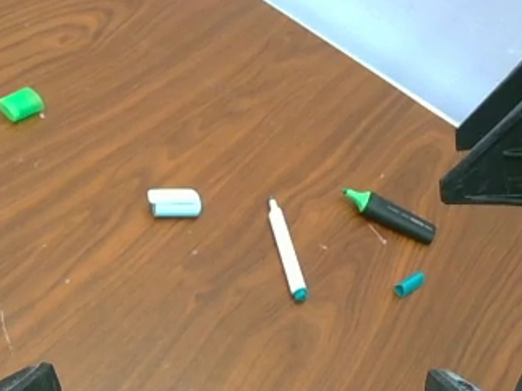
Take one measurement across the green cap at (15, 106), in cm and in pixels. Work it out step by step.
True span ≈ 3.5 cm
Opposite edges: (2, 112), (39, 97)
Span in the image = sqrt((39 - 2)^2 + (112 - 97)^2) = 40 px
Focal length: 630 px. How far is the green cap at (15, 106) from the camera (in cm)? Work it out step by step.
Distance from the camera = focal length * true span / span in the image = 630 * 3.5 / 40 = 55.1 cm
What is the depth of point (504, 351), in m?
0.561
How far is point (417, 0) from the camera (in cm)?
74.3
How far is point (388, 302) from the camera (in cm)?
55.5
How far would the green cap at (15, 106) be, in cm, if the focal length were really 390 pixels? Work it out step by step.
Distance from the camera = focal length * true span / span in the image = 390 * 3.5 / 40 = 34.1 cm
